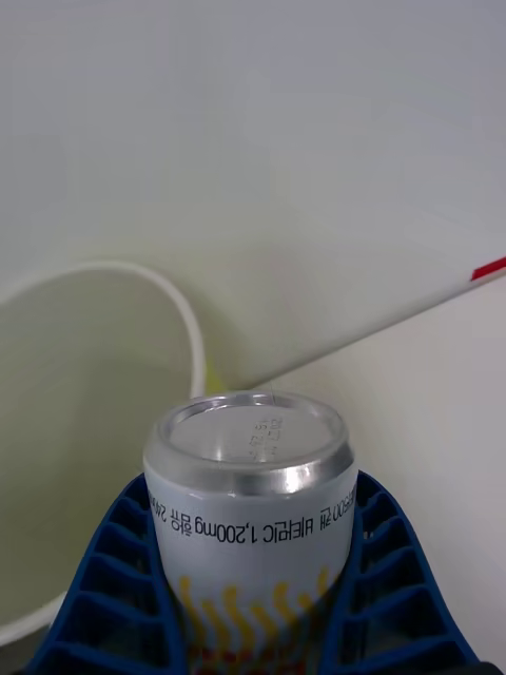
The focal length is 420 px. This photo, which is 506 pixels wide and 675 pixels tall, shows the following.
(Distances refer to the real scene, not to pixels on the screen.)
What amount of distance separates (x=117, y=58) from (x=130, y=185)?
0.212ft

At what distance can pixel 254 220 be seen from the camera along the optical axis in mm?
288

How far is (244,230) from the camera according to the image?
0.958 ft

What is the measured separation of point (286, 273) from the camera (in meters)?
0.339

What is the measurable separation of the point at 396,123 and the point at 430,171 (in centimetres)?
5.5

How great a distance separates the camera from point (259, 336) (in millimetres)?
392

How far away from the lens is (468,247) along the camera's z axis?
0.380 metres

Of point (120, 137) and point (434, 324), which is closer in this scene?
point (120, 137)

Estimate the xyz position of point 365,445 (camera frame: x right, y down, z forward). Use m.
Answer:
(0.106, 0.100, 0.386)

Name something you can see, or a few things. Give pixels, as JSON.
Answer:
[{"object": "container", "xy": [254, 497]}]

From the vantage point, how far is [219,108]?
0.225 metres

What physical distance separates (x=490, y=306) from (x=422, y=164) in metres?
0.201

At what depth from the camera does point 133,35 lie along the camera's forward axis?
7.50 inches

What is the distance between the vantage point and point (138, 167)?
0.776ft

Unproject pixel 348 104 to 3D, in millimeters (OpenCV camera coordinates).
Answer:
(58, -139, 244)

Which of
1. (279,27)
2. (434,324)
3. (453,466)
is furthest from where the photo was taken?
(434,324)

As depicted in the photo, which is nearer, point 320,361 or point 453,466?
point 453,466

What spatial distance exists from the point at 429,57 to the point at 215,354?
274 millimetres
